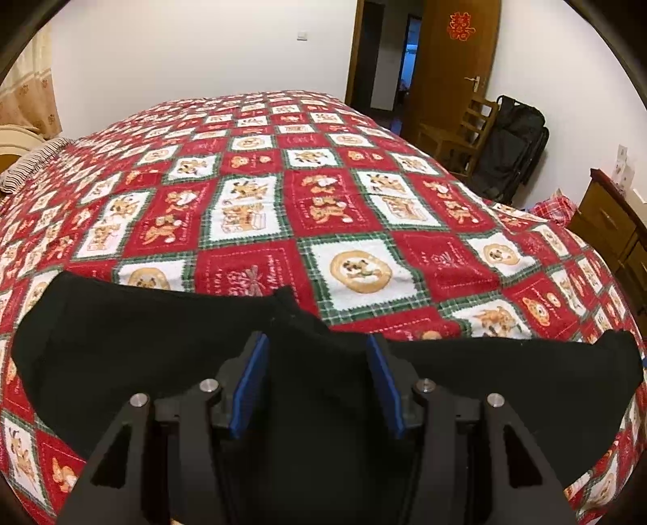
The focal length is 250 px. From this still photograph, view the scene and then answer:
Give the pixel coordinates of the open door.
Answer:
[457,68]

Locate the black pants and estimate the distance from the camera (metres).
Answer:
[121, 347], 0.128 metres

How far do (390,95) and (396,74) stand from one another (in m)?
0.42

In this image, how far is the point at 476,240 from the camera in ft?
0.88

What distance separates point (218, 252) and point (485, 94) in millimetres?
2349

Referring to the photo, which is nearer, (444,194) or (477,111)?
(444,194)

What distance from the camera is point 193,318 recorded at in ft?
0.51

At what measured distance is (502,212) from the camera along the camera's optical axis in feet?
1.38

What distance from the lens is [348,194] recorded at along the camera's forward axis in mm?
300

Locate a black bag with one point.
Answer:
(514, 149)

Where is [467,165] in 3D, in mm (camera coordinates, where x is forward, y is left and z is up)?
(1573, -1211, 878)

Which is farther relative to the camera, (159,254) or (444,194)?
(444,194)

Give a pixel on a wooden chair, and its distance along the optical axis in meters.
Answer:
(457,137), 1.531 meters

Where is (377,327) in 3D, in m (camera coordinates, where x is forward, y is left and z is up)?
(0.181, -0.046, -0.040)

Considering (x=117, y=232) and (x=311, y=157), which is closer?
(x=117, y=232)

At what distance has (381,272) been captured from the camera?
0.691 feet

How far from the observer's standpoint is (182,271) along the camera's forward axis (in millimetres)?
201

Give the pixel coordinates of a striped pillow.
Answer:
[32, 161]

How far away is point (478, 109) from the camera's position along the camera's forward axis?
1361 mm

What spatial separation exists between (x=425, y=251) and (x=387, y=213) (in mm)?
70

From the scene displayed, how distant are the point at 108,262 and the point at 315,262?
0.748 feet

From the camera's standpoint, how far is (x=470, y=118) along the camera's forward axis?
4.702ft
